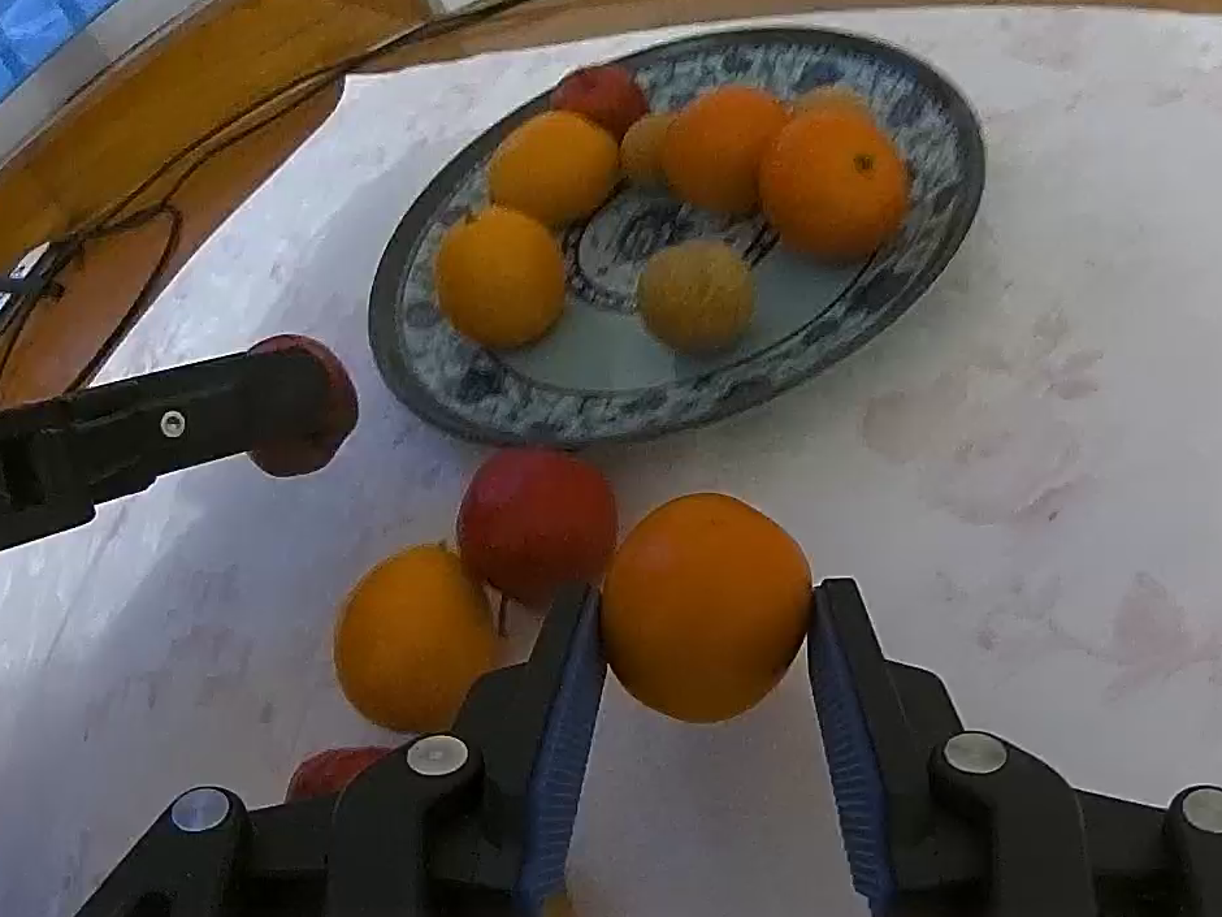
Input: Does the yellowish fruit @ <692, 290> have a width smaller than 1.6 cm? (yes/no)
Output: no
Input: Does the width of the orange @ <836, 190> exceed 2 cm? (yes/no)
Output: yes
Input: Hey, the place where the orange @ <836, 190> is: how would the yellowish fruit @ <692, 290> have to move to get there, in the camera's left/right, up/down and forward/back? (Unit: cm)
Output: right 3.2, then up 2.3, then back 0.0
